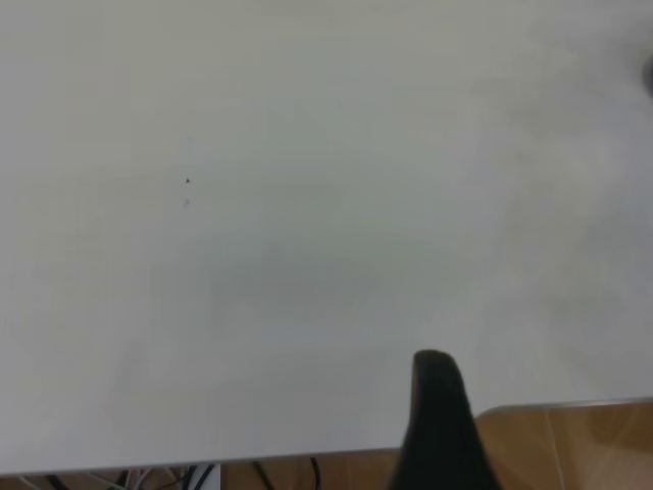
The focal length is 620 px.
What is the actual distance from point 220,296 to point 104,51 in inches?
11.10

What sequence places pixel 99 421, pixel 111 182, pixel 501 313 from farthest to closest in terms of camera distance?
pixel 111 182
pixel 501 313
pixel 99 421

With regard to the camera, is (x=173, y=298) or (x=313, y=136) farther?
(x=313, y=136)

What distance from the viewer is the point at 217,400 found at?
46.8cm

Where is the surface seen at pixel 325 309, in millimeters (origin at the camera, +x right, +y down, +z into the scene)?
(-6, 46, 499)

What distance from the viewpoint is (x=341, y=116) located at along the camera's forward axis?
0.579m

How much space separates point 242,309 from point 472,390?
18.9 centimetres

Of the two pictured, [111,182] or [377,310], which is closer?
[377,310]

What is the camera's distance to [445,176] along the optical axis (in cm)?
55.4

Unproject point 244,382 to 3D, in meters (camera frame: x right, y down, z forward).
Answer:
(-0.067, 0.098, 0.474)

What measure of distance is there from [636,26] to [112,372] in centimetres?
58.8

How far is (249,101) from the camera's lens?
1.916ft

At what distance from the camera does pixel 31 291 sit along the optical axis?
502mm

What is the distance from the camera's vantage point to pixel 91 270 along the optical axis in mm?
510

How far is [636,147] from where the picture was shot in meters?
0.570

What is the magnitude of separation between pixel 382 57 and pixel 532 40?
0.492 feet

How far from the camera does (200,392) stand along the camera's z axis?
0.470m

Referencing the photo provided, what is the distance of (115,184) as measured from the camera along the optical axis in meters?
0.544

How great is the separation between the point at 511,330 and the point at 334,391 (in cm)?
14.8

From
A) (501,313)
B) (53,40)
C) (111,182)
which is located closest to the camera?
(501,313)

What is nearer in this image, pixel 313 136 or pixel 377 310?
pixel 377 310

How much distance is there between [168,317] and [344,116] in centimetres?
24.1

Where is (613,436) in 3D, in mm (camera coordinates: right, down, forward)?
(671, 441, 1511)
